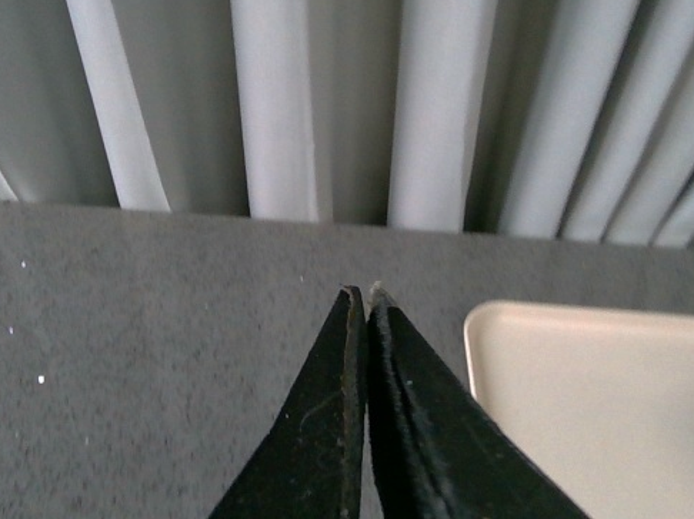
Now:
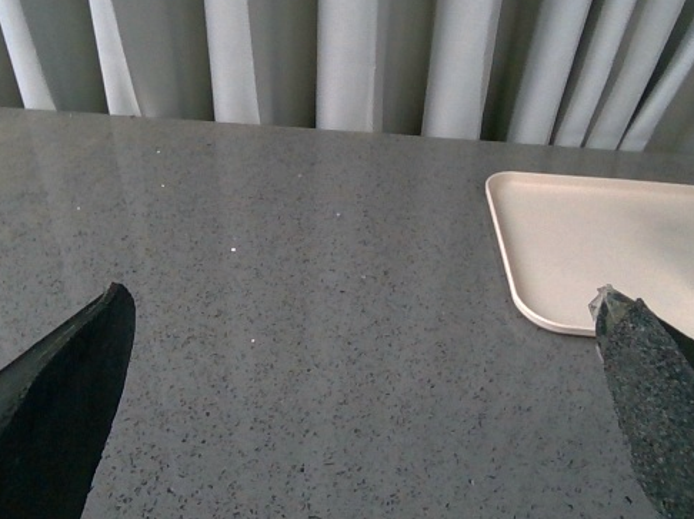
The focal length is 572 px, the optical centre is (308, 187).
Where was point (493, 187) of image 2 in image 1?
[474, 332]
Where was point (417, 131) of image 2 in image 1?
[382, 215]
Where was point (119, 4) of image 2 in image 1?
out of view
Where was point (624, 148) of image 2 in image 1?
[660, 244]
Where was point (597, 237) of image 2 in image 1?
[630, 426]
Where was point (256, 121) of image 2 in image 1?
[164, 208]
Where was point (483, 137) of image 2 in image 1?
[467, 227]
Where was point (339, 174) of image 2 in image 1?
[261, 303]
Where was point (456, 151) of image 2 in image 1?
[428, 255]
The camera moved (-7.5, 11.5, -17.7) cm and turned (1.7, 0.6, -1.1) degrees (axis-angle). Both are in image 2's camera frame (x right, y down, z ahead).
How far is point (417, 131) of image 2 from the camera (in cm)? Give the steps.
Same point in image 1: (382, 215)
Lens distortion: small
Corrected for the turn = (382, 215) rotated by (-1.7, -0.6, 1.1) degrees = (375, 233)
Shift in y = 233 - 131 = 102 px
Pixels from centre = 233 - 187 = 46 px
Depth = (focal length * move down - pixels from centre * move ahead) / shift = (572 * 11.5 - 46 * (-17.7)) / 102 = (6578 - (-814.2)) / 102 = 7392.2 / 102 = 72.5 cm
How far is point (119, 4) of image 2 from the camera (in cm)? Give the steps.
Same point in image 1: out of view, so can't triangulate
Depth by eye ~ 62.4 cm
